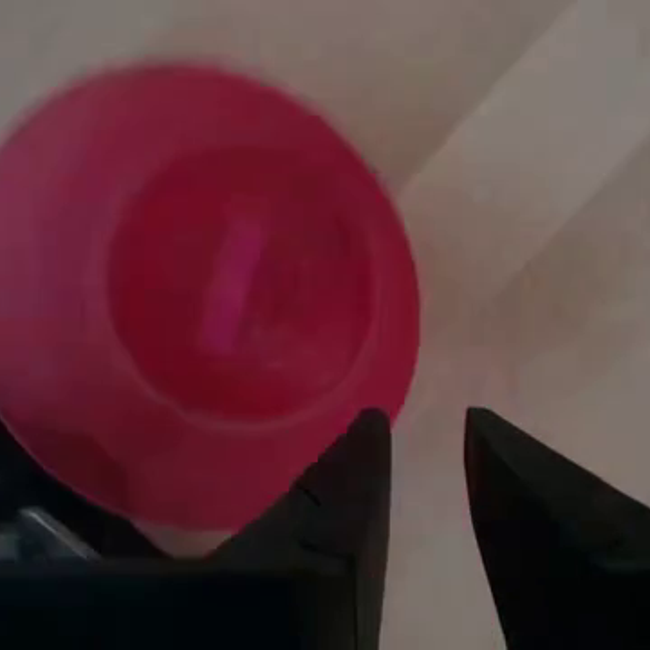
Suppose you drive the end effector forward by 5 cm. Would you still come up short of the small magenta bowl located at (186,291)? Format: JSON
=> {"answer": true}
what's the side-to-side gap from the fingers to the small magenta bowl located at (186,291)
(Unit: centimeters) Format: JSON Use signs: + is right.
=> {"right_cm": -7.4}
